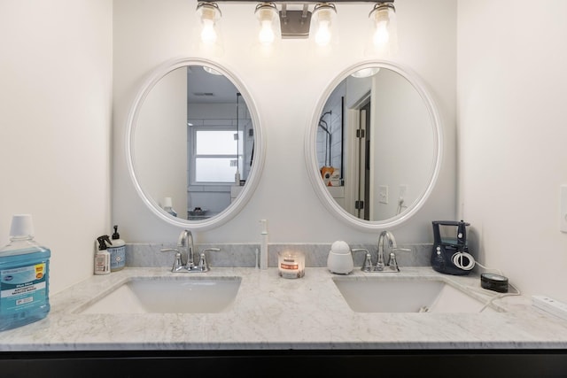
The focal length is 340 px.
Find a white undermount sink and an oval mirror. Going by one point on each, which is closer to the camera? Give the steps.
White undermount sink: pixel (166, 296), depth ≈ 124.2 cm
Oval mirror: pixel (193, 143), depth ≈ 137.3 cm
Comparison: 124.2 < 137.3
Answer: white undermount sink
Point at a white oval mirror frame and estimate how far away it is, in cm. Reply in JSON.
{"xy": [257, 144], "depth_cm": 134.9}
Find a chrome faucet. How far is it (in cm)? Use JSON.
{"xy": [188, 255], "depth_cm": 130.3}
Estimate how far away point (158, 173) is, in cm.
137.1
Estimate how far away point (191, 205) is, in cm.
135.8
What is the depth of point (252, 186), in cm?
134.5
